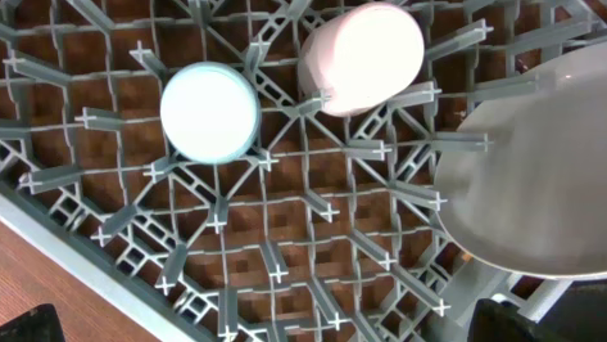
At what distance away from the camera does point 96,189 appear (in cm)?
33.1

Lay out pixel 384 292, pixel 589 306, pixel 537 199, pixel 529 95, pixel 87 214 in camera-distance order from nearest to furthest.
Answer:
pixel 537 199
pixel 87 214
pixel 529 95
pixel 384 292
pixel 589 306

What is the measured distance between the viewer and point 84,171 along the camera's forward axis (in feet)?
1.048

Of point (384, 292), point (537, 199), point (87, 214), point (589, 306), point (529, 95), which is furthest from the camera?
point (589, 306)

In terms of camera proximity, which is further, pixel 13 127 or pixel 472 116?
pixel 472 116

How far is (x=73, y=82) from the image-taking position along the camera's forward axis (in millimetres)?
315

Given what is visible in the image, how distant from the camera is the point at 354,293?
0.377 metres

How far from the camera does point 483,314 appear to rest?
9.3cm

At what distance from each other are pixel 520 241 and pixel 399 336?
15.3cm

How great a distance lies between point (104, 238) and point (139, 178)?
0.059m

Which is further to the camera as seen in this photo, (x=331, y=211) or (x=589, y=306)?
(x=589, y=306)

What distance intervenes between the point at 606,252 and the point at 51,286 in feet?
1.291

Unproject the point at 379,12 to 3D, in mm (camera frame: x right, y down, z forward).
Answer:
(45, -96, 258)

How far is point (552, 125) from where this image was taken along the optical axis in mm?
327

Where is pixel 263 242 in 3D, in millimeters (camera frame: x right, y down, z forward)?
(-35, 62, 362)

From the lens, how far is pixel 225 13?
33.8 cm

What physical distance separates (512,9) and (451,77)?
7.7 cm

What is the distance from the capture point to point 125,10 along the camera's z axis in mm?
327

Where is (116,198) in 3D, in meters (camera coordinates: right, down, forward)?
(-0.156, 0.023, 0.335)

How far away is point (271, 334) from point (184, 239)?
4.25 inches

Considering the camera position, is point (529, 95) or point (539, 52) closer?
point (529, 95)

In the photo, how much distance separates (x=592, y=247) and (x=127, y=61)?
1.119 ft

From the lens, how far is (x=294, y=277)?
14.61 inches
